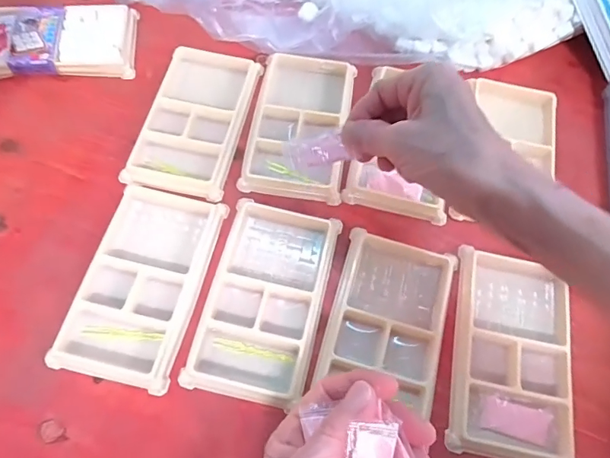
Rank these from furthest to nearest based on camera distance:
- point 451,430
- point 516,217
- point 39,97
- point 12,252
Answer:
point 39,97, point 12,252, point 451,430, point 516,217

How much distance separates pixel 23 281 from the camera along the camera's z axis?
1.024 ft

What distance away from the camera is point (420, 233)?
1.119ft

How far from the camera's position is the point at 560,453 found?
0.28m

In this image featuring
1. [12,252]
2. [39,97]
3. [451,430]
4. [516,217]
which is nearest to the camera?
[516,217]

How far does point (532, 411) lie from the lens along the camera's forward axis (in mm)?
287

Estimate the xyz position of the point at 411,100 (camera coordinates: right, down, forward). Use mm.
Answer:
(61, -74, 255)

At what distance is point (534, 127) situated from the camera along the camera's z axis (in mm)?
384

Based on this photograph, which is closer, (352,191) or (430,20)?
(352,191)

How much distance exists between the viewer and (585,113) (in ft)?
1.29

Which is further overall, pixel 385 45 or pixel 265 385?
pixel 385 45

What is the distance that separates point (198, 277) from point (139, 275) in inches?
1.57

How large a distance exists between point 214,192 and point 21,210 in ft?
0.47

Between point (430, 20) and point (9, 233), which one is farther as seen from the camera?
point (430, 20)

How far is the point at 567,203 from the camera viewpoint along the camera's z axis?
20.2 cm

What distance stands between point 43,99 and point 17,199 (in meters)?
0.10

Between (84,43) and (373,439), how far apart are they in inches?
15.17

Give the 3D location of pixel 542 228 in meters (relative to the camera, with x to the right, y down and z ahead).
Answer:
(0.111, 0.000, 0.208)

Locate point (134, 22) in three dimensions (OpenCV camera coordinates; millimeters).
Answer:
(-157, -190, 408)

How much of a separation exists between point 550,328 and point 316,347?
16.6 cm

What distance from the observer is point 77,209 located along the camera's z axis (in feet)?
1.10

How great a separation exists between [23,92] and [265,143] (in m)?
0.21

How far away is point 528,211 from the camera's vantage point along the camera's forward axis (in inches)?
8.15
